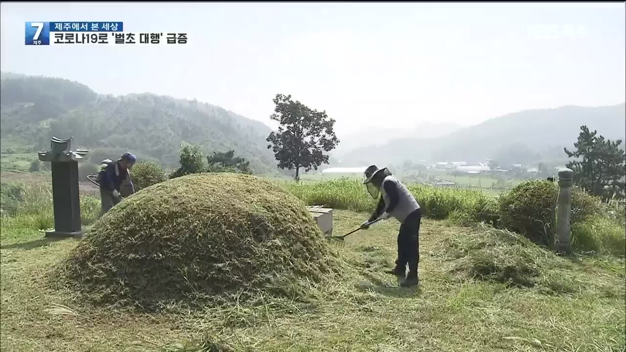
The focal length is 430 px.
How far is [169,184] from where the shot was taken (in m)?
4.27

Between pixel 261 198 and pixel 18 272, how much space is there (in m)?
2.45

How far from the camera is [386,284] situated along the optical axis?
4.08 meters

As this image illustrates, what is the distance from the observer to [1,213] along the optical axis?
6.89 metres

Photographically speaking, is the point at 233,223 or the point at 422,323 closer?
the point at 422,323

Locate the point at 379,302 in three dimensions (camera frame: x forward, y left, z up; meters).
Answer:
(3.59, -0.55, -1.05)

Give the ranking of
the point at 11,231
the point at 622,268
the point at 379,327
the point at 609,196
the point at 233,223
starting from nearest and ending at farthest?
the point at 379,327, the point at 233,223, the point at 622,268, the point at 11,231, the point at 609,196

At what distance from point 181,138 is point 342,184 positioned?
3.21 meters

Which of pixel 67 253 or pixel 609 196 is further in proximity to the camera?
pixel 609 196

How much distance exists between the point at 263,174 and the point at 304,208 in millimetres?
2332

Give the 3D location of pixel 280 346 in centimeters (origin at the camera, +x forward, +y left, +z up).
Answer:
(279, 21, -109)

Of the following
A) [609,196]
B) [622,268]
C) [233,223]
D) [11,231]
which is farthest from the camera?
[609,196]

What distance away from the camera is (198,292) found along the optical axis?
3.41 metres

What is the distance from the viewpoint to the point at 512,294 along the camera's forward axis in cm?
390

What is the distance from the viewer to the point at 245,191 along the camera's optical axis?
425cm

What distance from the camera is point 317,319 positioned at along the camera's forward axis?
3242mm

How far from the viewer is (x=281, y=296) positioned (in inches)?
138

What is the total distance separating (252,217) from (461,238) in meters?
3.08

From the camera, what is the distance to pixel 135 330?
3.01m

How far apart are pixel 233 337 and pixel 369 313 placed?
1.10 metres

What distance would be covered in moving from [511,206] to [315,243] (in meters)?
3.29

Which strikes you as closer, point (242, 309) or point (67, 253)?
point (242, 309)

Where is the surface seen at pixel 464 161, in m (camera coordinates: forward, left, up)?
(8.73, -3.05, 0.29)
